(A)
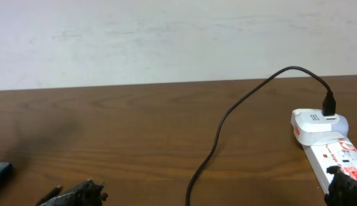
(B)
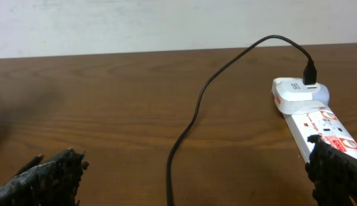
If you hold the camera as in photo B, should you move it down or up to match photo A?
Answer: up
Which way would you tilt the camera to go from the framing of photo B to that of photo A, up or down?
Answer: up
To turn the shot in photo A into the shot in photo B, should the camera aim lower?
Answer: yes
